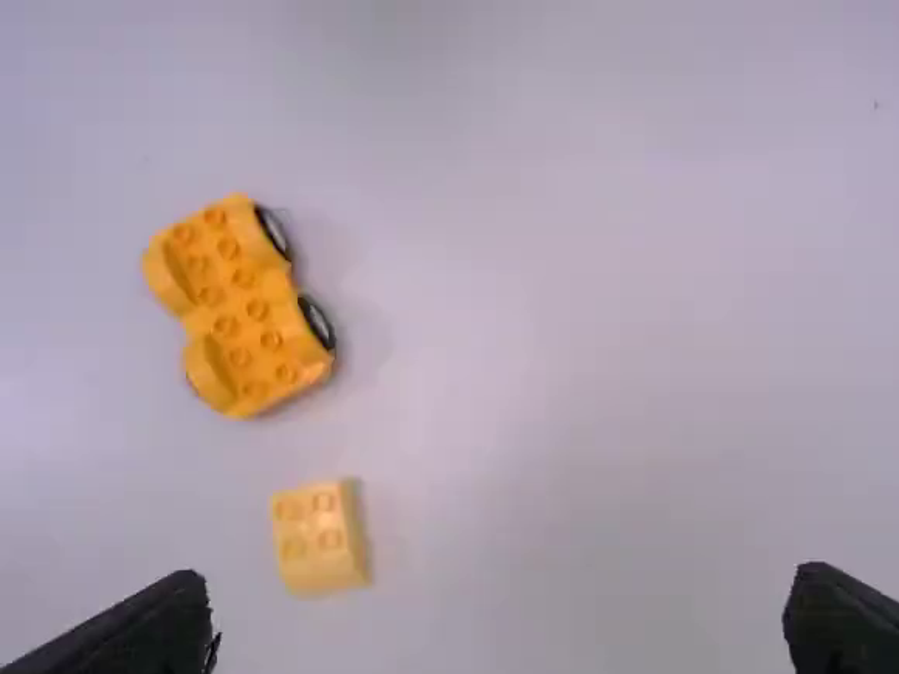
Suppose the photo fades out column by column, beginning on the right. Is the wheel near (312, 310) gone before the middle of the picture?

no

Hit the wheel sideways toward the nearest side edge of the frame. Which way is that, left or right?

left

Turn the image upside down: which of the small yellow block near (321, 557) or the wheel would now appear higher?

the small yellow block

